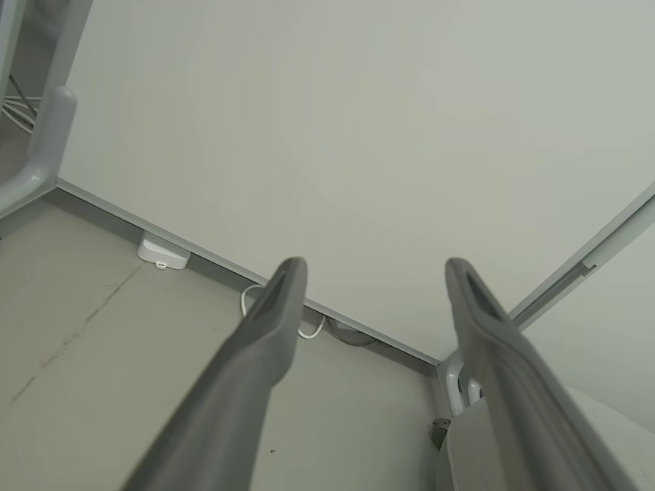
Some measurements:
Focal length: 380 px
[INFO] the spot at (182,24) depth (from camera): 591 millimeters
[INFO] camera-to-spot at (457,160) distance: 655 millimeters
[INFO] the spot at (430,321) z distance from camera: 862 millimeters
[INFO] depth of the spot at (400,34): 561 millimeters
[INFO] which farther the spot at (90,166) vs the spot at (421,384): the spot at (421,384)
